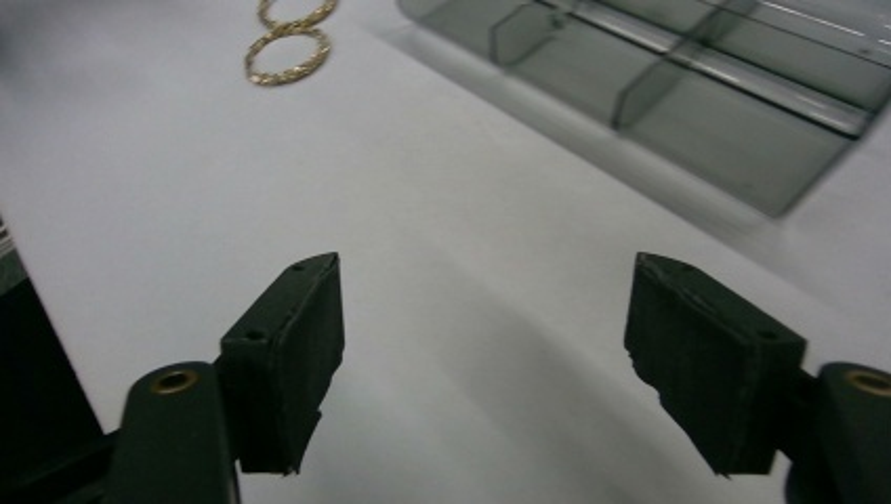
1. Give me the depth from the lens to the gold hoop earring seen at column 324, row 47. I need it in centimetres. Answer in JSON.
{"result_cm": 22.4}
